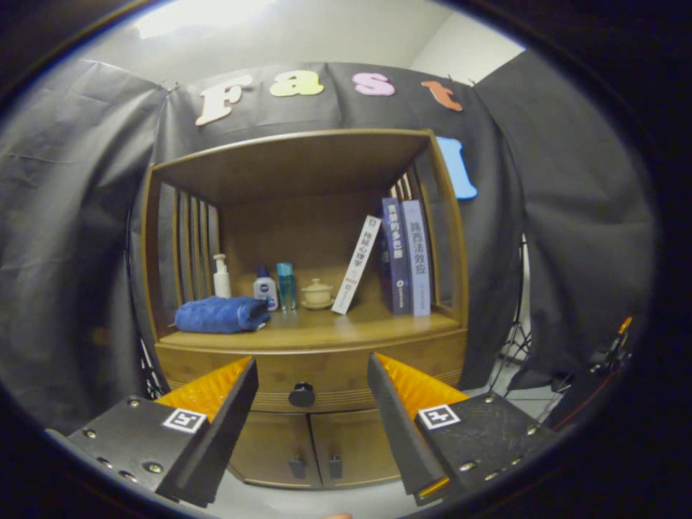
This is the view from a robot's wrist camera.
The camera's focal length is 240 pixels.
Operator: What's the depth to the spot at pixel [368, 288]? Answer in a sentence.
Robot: Looking through the camera, the spot at pixel [368, 288] is about 26.0 inches away.
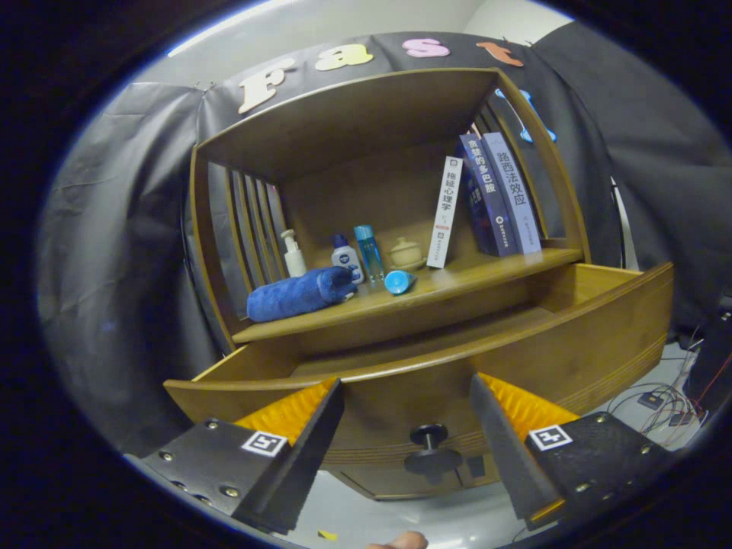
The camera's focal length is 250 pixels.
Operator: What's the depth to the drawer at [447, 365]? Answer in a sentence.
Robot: Looking through the camera, the drawer at [447, 365] is about 5.2 inches away.
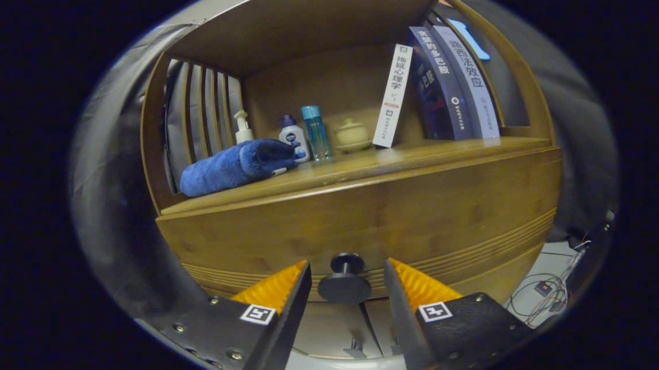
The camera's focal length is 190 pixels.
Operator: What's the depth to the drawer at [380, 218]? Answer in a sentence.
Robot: Looking through the camera, the drawer at [380, 218] is about 5.3 inches away.
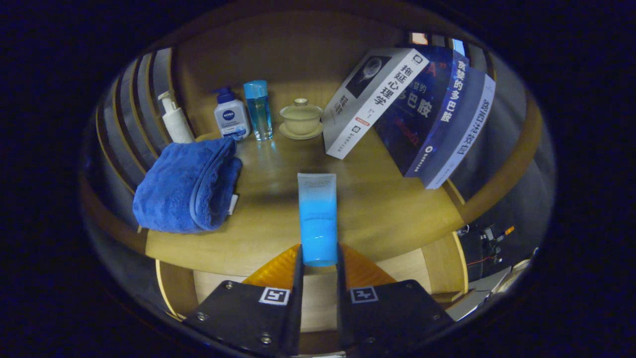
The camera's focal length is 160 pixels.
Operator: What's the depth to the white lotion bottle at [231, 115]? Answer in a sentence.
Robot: Looking through the camera, the white lotion bottle at [231, 115] is about 9.6 inches away.
